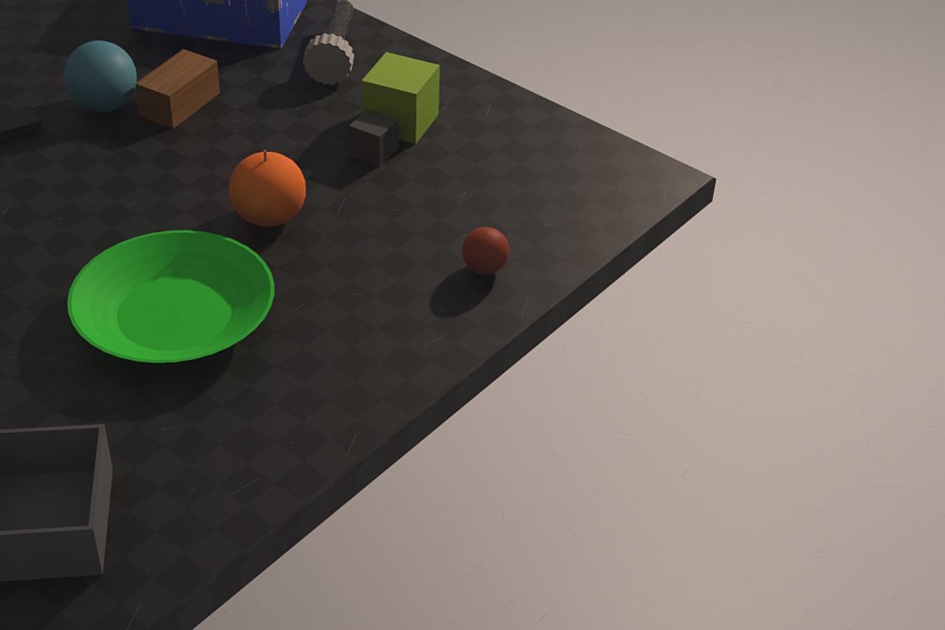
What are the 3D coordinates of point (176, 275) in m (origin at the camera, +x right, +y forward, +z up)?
(-0.246, 1.196, 0.033)

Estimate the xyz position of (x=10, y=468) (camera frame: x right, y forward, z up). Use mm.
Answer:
(-327, 1021, -108)

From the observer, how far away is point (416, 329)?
1.163 m

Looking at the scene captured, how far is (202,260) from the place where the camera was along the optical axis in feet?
3.939

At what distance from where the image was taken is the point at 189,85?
4.467 feet

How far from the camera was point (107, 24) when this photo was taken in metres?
1.501

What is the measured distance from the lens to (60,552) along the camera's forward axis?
94.8 cm

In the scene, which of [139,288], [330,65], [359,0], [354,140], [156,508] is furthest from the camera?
[359,0]

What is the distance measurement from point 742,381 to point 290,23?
1.010m

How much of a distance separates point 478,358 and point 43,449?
1.102 ft

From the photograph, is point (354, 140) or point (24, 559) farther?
point (354, 140)

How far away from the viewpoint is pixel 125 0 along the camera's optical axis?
1.540 metres

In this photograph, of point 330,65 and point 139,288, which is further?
point 330,65

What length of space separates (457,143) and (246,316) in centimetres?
31.5

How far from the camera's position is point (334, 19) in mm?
1463

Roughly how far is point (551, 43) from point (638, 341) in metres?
0.897

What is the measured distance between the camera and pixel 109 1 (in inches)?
60.54
